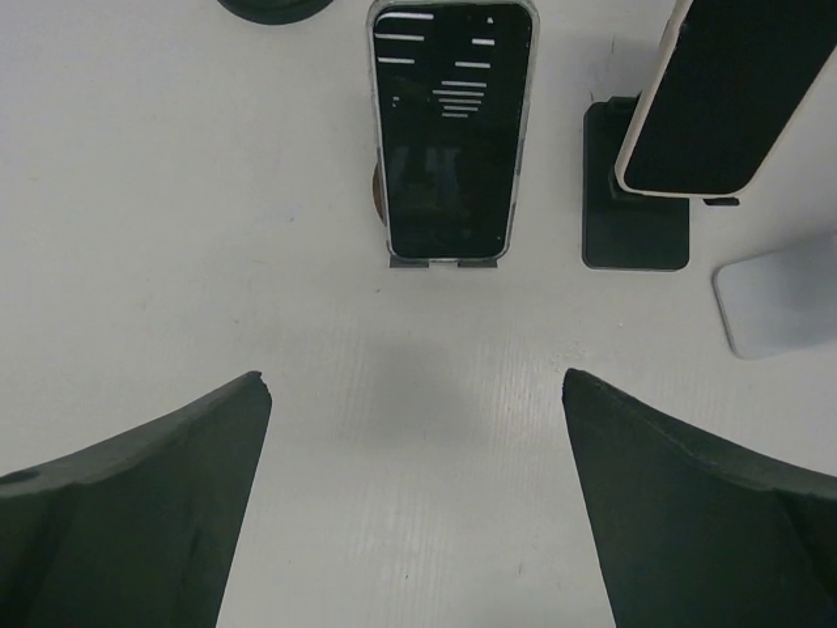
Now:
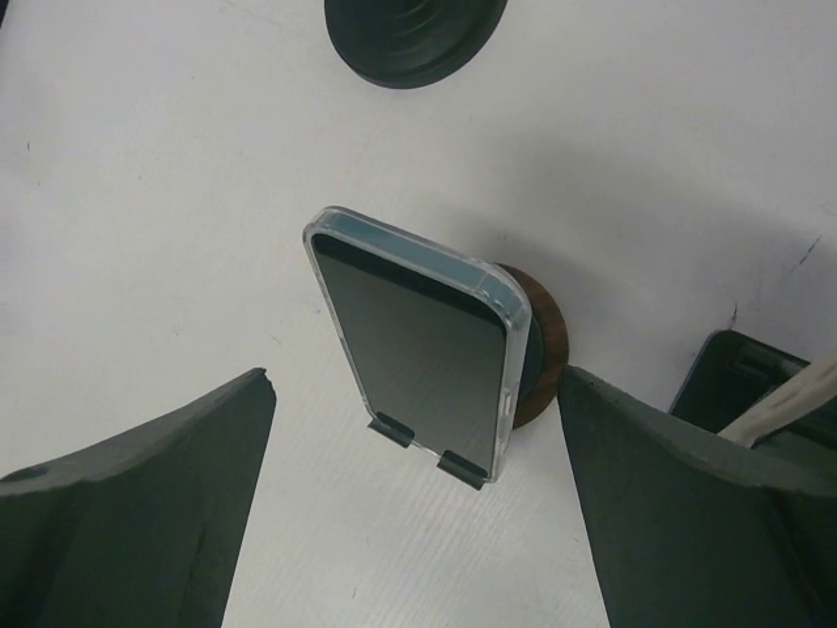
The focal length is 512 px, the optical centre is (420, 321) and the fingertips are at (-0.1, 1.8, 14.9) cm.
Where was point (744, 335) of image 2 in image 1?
[604, 100]
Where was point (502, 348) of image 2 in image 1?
[527, 56]
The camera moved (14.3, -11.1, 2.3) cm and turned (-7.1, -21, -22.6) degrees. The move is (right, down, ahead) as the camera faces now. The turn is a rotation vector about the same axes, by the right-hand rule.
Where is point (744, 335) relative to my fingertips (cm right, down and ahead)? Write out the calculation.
Same point in image 1: (604, 100)
Lens distortion: small
Corrected for the turn = (604, 100) rotated by (7.1, 21, 22.6) degrees = (1005, 110)
Disparity in x = 1005 − 744 = 261 px
Pixels from centre = 1005 − 420 = 585 px
Depth = (focal length × move right − pixels from centre × move ahead) ÷ disparity = (512 × 14.3 − 585 × 2.3) ÷ 261 = (7321.6 − 1345.5) ÷ 261 = 5976.1 ÷ 261 = 22.9 cm
Right of the camera ≈ 14.7 cm
Down from the camera ≈ 0.7 cm
From the fingertips = (right, down, depth) − fingertips = (14.7, 0.7, 22.9) − (-0.1, 1.8, 14.9) = (14.8, -1.1, 8.0) cm
Would closing now pinch that exact spot? no
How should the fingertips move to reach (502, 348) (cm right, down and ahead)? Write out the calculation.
Same point in image 1: (527, 56)
Lens distortion: small
Corrected for the turn = (527, 56) rotated by (7.1, 21, 22.6) degrees = (913, 26)
Disparity in x = 913 − 502 = 411 px
Pixels from centre = 913 − 420 = 493 px
Depth = (focal length × move right − pixels from centre × move ahead) ÷ disparity = (512 × 14.3 − 493 × 2.3) ÷ 411 = (7321.6 − 1133.9) ÷ 411 = 6187.7 ÷ 411 = 15.1 cm
Right of the camera = (x − centre x) × depth ÷ focal length = (502 − 420) × 15.1 ÷ 512 = 2.4 cm
Down from the camera = (y − centre y) × depth ÷ focal length = (348 − 321) × 15.1 ÷ 512 = 0.8 cm
From the fingertips = (right, down, depth) − fingertips = (2.4, 0.8, 15.1) − (-0.1, 1.8, 14.9) = (2.5, -1.0, 0.2) cm
Would closing now pinch that exact spot? maybe
